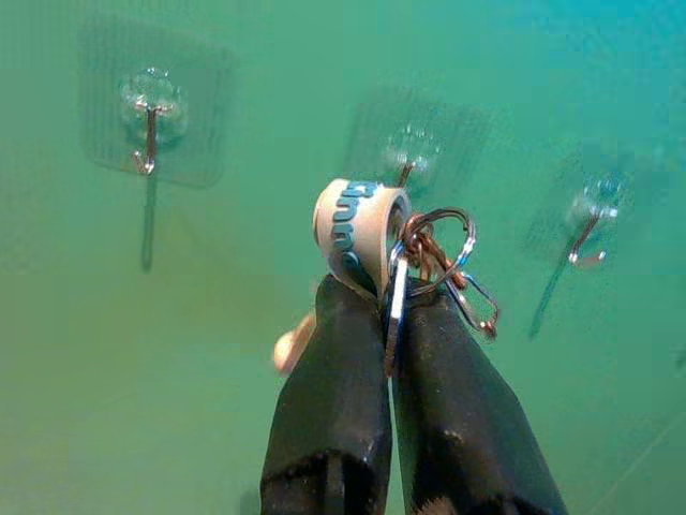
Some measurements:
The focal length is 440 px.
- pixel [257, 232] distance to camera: 21.0 centimeters
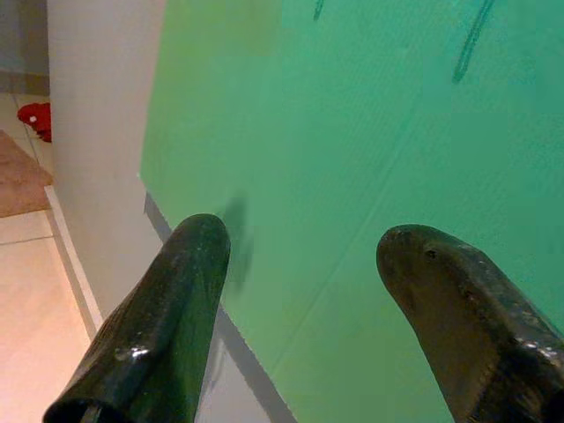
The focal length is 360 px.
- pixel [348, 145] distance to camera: 21.2 centimeters
